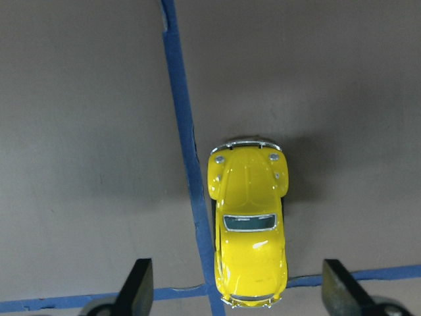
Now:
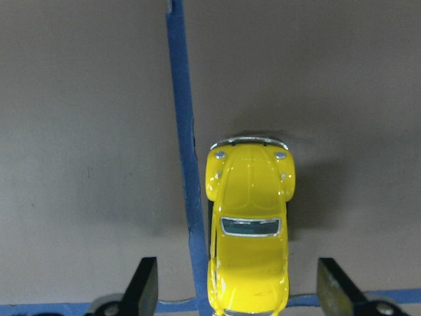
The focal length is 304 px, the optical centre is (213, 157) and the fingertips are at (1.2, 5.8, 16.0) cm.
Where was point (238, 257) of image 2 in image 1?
[240, 250]
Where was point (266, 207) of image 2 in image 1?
[263, 204]
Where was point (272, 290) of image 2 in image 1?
[272, 276]
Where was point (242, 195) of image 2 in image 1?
[241, 195]
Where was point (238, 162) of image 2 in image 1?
[236, 165]
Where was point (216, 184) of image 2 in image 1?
[218, 185]
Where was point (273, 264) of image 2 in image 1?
[271, 254]
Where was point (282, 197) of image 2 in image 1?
[277, 193]
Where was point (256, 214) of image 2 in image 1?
[255, 211]
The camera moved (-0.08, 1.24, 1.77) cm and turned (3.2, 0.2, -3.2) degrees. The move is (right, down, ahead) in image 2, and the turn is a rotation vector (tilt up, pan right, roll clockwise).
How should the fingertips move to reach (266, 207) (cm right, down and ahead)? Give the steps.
Same point in image 1: (263, 204)
Lens distortion: small
Without the rotation = (263, 204) rotated by (-3.2, -0.2, 3.2) degrees = (259, 224)
Parallax in y = 224 - 207 = 17 px
Pixels from centre = 224 - 157 = 67 px
Depth = (focal length * move down - pixels from centre * move ahead) / parallax = (304 * 1.24 - 67 * 1.77) / 17 = (376.96 - 118.59) / 17 = 258.37 / 17 = 15.2 cm
Right of the camera = (x - centre x) * depth / focal length = (266 - 213) * 15.2 / 304 = 2.6 cm
Down from the camera = (y - centre y) * depth / focal length = (207 - 157) * 15.2 / 304 = 2.5 cm
From the fingertips = (right, down, depth) - fingertips = (2.6, 2.5, 15.2) - (1.2, 5.8, 16.0) = (1.4, -3.3, -0.8) cm
Is that point where the fingertips would close? no
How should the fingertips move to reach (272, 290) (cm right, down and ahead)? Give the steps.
Same point in image 1: (272, 276)
Lens distortion: small
Without the rotation = (272, 276) rotated by (-3.2, -0.2, 3.2) degrees = (265, 299)
Parallax in y = 299 - 290 = 9 px, too small to triangulate
Depth by eye ~ 15.0 cm
Right of the camera = (x - centre x) * depth / focal length = (272 - 213) * 15.0 / 304 = 2.9 cm
Down from the camera = (y - centre y) * depth / focal length = (290 - 157) * 15.0 / 304 = 6.6 cm
From the fingertips = (right, down, depth) - fingertips = (2.9, 6.6, 15.0) - (1.2, 5.8, 16.0) = (1.7, 0.8, -1.0) cm
Is that point where the fingertips would close? yes
